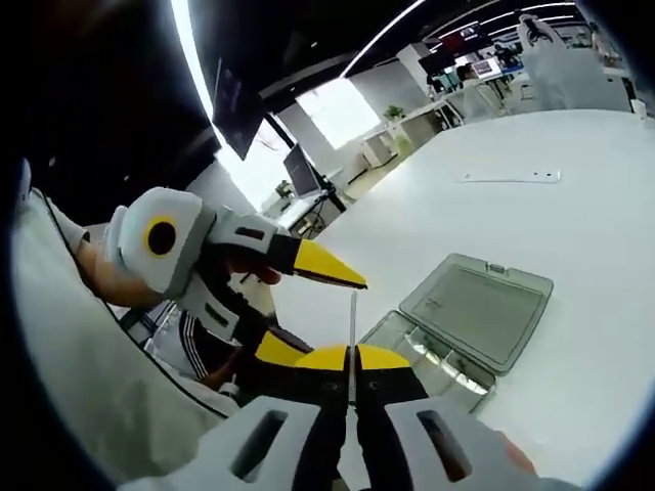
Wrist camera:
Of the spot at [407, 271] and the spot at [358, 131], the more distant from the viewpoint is the spot at [358, 131].
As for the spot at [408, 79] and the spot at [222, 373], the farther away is the spot at [408, 79].
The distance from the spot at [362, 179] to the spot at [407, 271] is 14.7 feet.
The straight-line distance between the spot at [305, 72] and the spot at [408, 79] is 10.1 feet.
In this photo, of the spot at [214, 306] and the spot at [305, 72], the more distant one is the spot at [305, 72].
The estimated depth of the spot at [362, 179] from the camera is 15.0 feet.
